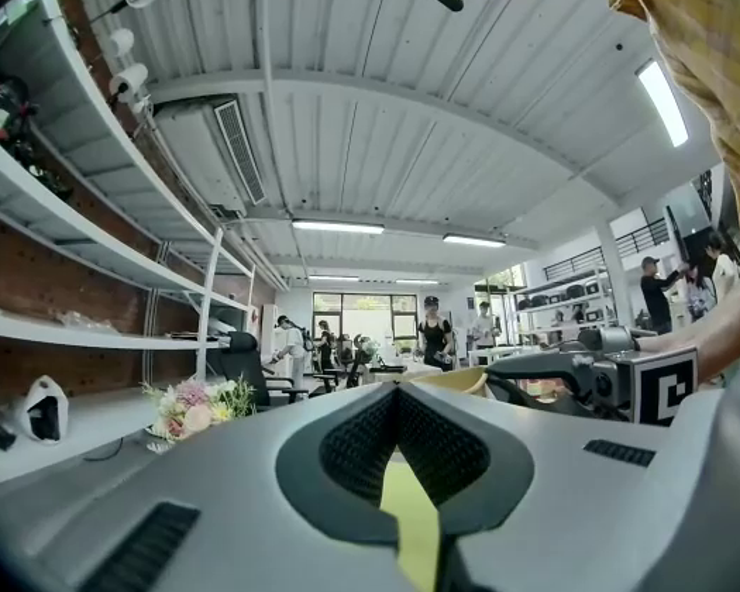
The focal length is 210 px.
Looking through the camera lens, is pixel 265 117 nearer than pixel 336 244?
Yes

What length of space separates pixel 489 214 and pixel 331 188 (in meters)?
2.616

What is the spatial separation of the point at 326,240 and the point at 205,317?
2927mm

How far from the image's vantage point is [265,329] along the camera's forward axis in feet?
16.928

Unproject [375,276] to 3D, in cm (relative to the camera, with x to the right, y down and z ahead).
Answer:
(14.1, -48.9, 545.9)

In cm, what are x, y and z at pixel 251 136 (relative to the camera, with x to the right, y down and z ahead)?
(-125.7, -160.7, 173.9)

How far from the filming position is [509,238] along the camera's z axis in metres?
3.794

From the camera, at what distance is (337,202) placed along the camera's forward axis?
296.6 cm

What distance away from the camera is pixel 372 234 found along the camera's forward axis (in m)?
3.985

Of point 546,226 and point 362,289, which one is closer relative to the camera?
point 546,226

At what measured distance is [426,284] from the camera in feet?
18.393

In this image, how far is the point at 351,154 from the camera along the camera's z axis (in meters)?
2.090

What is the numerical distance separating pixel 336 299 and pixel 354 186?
3.289 m

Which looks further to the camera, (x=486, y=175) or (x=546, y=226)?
(x=546, y=226)

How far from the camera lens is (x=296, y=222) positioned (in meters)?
2.693

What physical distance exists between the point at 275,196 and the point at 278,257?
7.702ft

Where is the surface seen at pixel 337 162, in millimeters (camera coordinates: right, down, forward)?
(-403, -1532, 2213)

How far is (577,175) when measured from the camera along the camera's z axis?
170.4cm

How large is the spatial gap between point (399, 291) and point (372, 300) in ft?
2.455

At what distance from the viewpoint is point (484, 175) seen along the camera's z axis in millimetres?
2278

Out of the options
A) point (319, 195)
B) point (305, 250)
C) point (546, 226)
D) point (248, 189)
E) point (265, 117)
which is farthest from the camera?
point (305, 250)

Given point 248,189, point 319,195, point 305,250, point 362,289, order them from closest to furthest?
point 248,189 → point 319,195 → point 305,250 → point 362,289

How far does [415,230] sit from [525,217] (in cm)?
205.8
